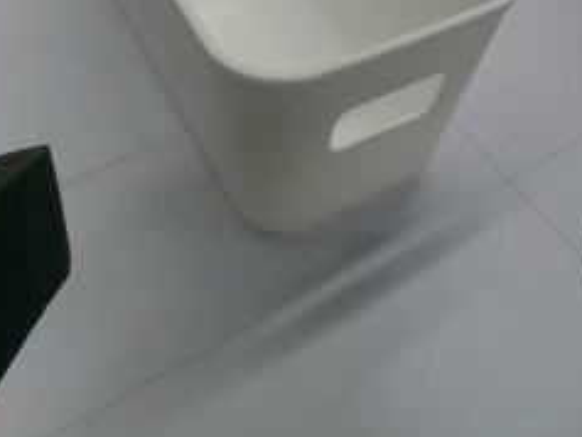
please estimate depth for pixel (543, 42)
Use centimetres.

27.1 centimetres

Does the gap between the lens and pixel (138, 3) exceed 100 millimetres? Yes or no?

yes

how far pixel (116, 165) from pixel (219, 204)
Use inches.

1.9 inches

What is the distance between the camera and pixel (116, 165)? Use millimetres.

228 millimetres

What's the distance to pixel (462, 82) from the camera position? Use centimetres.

17.4 centimetres

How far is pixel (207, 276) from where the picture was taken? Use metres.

0.204 metres

